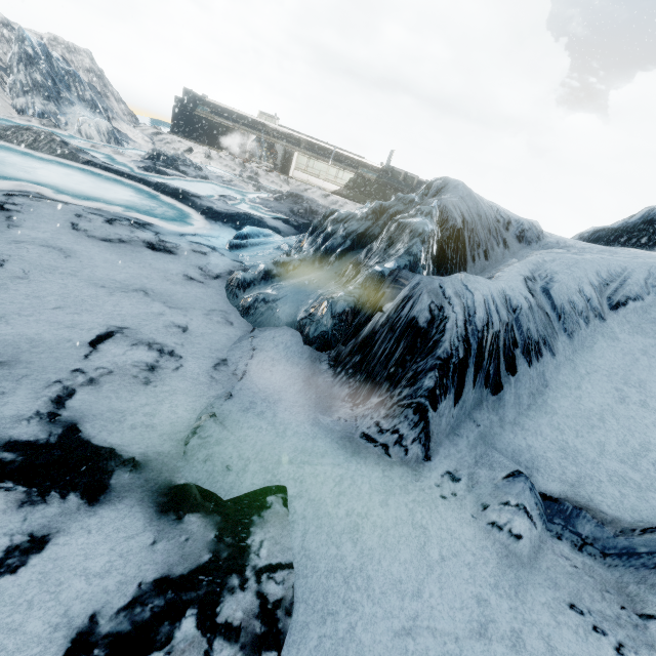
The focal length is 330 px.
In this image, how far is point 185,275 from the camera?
10.0 metres

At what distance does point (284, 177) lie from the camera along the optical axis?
118 feet

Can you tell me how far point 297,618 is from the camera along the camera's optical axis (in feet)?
10.4

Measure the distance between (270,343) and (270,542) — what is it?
4451 mm

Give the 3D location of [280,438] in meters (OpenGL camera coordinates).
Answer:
(-0.74, -1.72, -5.12)

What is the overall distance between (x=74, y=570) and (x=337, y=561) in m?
2.58

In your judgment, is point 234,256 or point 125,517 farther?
point 234,256

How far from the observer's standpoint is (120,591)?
3090 millimetres

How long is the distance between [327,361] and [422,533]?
3756 mm

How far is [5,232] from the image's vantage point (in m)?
8.88

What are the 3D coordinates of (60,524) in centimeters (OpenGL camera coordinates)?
(-277, -204, -340)

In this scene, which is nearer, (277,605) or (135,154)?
(277,605)

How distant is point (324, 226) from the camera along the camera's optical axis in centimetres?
1035

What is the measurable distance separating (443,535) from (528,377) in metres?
3.06

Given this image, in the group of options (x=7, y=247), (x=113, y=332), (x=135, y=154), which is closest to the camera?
(x=113, y=332)

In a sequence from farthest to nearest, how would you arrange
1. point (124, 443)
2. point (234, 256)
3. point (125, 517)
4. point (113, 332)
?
point (234, 256)
point (113, 332)
point (124, 443)
point (125, 517)

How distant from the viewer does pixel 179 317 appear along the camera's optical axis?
26.1 ft

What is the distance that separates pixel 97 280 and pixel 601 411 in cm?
1088

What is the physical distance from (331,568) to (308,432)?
200 cm

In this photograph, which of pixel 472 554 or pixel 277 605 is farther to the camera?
pixel 472 554

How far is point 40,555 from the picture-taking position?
314 centimetres

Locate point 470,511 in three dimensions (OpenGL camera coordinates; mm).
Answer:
(1761, -2266, -4039)

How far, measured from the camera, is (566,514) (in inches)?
154
